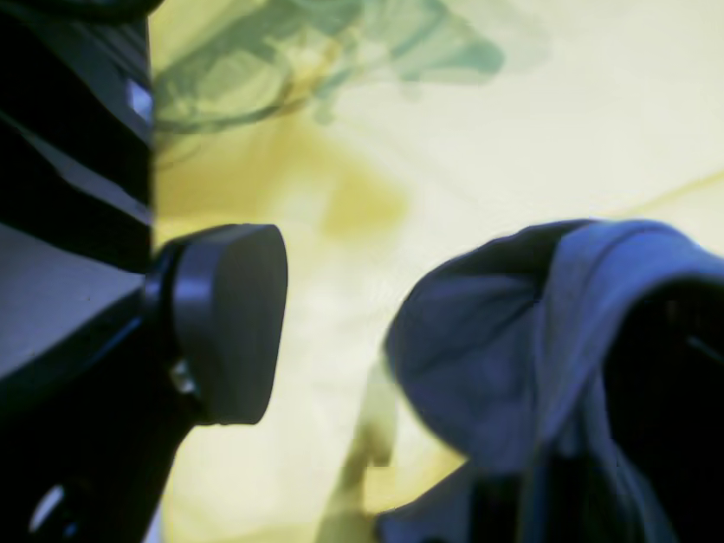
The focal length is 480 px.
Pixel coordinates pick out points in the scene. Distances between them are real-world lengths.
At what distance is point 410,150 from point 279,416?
160 mm

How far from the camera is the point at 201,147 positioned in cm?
33.9

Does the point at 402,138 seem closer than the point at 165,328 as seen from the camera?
No

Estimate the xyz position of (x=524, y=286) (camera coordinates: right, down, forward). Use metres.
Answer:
(0.073, 0.007, 0.205)

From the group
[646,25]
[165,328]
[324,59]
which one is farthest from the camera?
[324,59]

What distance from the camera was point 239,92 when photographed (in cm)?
34.3

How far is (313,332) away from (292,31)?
0.22 metres

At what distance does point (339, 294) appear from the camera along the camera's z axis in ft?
0.84

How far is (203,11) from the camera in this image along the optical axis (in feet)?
1.27

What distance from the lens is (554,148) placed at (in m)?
0.23

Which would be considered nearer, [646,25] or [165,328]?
[165,328]

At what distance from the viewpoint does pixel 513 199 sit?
23.3cm

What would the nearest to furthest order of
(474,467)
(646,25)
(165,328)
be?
(165,328)
(474,467)
(646,25)

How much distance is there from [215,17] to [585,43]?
27.6 centimetres

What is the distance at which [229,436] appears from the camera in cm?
25.5

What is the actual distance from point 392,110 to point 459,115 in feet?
0.14

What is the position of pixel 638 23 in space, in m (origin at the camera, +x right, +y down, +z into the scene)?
(0.147, -0.132, 0.236)

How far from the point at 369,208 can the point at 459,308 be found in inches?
3.31

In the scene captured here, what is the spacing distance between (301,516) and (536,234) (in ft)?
0.57

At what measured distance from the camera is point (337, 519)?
21.7 cm

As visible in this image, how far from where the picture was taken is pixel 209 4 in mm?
389

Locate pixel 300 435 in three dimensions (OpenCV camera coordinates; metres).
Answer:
(-0.029, 0.081, 0.239)

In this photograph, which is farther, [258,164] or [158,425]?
[258,164]
